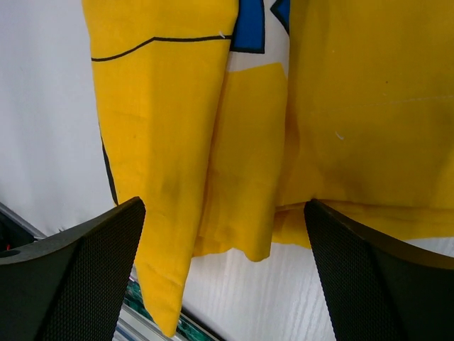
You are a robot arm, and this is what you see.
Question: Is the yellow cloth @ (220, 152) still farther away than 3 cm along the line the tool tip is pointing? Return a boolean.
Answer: False

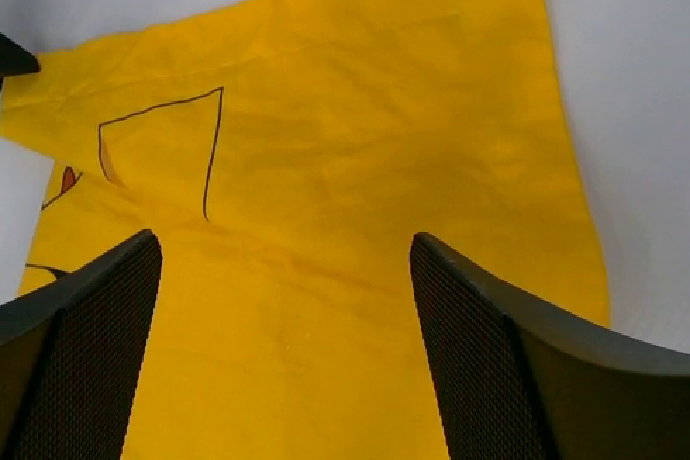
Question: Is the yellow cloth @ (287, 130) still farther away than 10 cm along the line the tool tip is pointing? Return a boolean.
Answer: True

